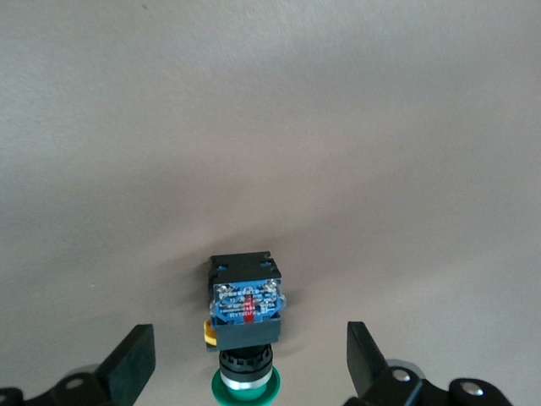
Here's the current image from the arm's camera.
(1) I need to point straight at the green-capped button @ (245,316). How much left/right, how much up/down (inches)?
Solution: 0.1 inches to the left, 0.3 inches up
